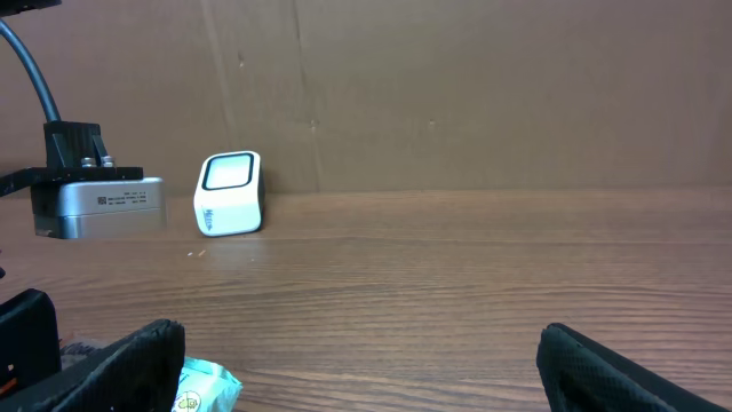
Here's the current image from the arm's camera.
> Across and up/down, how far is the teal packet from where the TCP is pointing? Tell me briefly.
That's 7.4cm to the left and 8.3cm down.
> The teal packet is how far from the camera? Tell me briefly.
Roughly 17.7cm.
